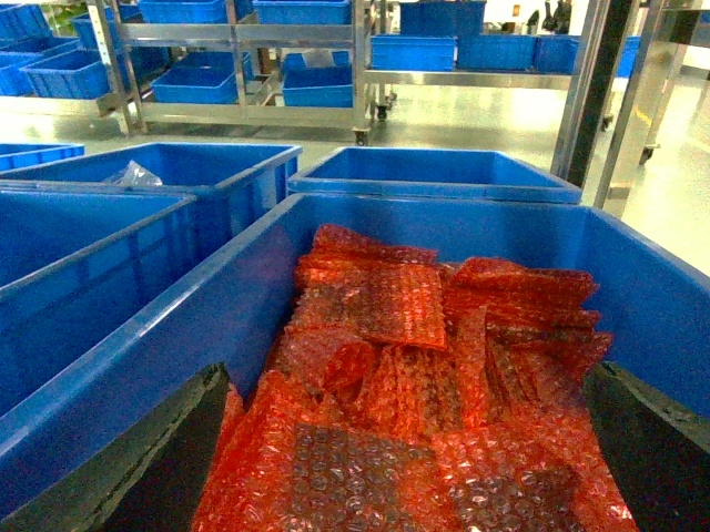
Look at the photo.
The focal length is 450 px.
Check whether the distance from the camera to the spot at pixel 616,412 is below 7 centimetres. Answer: No
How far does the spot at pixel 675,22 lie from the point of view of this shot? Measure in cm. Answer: 59 centimetres from the camera.
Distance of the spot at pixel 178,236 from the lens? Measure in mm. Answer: 485 millimetres.
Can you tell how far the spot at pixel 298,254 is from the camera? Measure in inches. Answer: Depth: 20 inches.
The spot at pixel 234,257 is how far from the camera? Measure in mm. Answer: About 334 millimetres from the camera.
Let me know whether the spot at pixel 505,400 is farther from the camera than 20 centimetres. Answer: Yes
